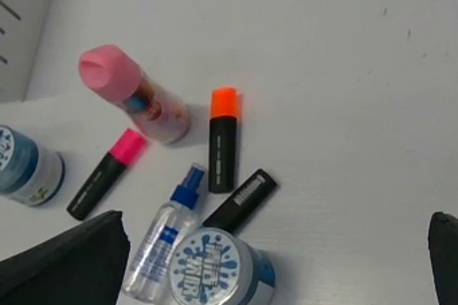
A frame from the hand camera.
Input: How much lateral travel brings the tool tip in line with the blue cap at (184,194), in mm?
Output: left by 97 mm
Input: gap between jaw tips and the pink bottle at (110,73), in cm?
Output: 32.2 cm
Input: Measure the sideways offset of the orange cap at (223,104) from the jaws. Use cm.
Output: left by 6.7 cm
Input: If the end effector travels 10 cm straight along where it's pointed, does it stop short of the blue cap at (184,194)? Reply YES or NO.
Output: YES
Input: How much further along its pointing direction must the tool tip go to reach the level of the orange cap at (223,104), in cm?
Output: 28.9 cm
